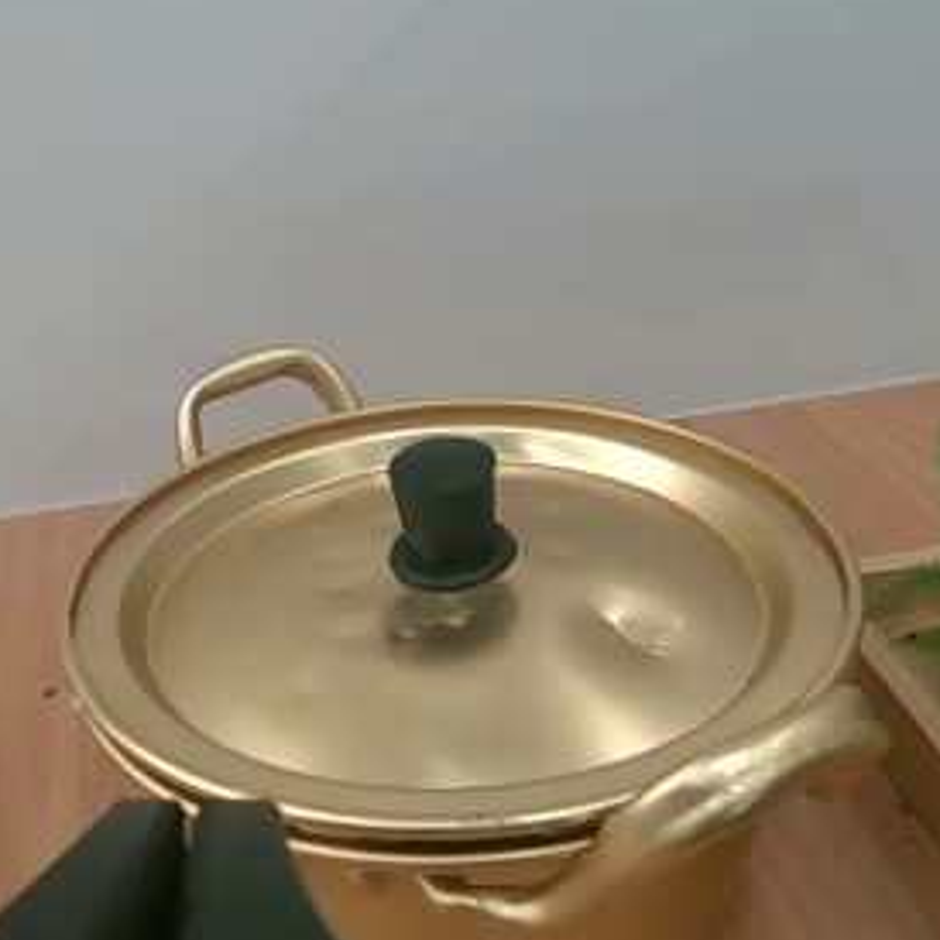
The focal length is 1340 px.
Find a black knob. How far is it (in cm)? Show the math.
Location: (454, 547)
Edge pixels: (450, 436), (455, 587)
Apparent size = √((455 − 450)² + (587 − 436)²) = 151 px
Real size ≈ 3.2 cm
Depth = focal length × real size / apparent size = 1340 × 3.2 / 151 = 28.4 cm
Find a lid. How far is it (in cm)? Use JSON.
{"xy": [454, 622], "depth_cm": 27.3}
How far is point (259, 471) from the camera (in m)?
0.34
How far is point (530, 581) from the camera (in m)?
0.28
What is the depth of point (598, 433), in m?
0.35
